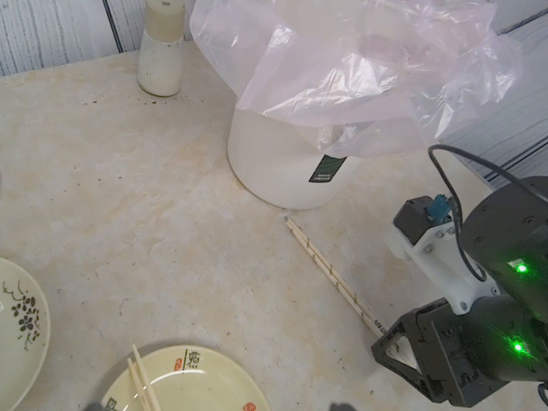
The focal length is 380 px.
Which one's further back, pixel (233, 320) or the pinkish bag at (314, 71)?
Pixel (233, 320).

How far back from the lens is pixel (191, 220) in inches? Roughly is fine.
About 16 inches.

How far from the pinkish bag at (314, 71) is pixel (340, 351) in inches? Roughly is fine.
About 10 inches.

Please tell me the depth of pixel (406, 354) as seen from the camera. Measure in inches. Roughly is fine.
About 14 inches.

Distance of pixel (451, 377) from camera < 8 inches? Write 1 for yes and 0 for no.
0

